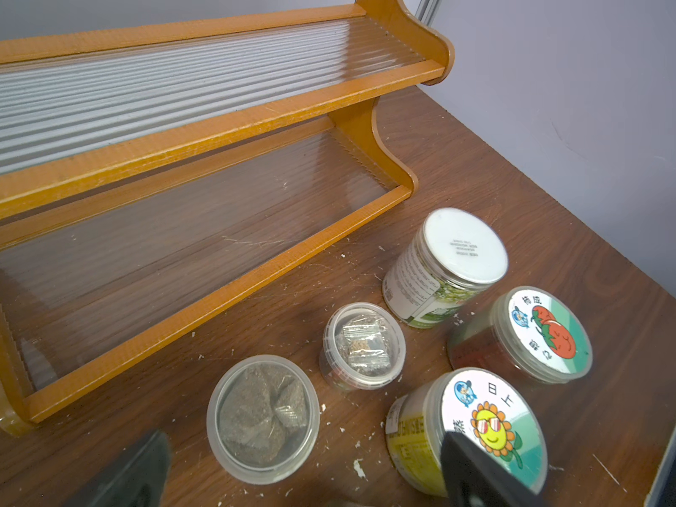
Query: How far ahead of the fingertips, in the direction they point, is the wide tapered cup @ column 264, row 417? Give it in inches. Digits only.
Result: 3.0
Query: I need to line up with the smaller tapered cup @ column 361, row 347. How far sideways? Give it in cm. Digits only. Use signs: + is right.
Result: 5.1
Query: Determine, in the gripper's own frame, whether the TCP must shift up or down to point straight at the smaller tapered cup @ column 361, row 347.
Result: down
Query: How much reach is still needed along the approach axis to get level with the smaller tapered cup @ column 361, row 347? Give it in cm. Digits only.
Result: 12.7
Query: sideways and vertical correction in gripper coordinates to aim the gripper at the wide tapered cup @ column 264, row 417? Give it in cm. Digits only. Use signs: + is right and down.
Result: (-2.6, 8.6)
